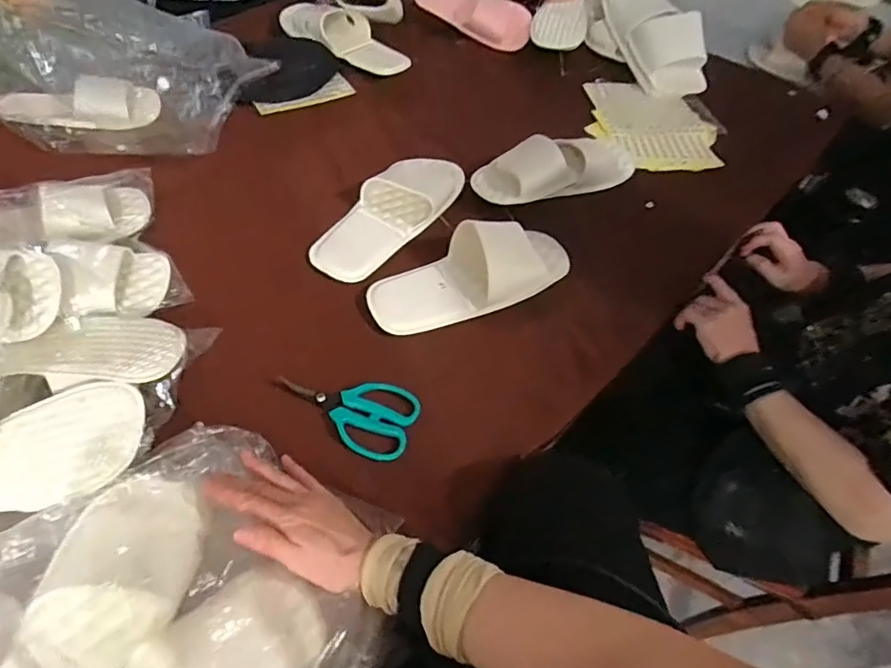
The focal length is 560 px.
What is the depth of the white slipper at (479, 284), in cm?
68.1
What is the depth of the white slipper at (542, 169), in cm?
81.0
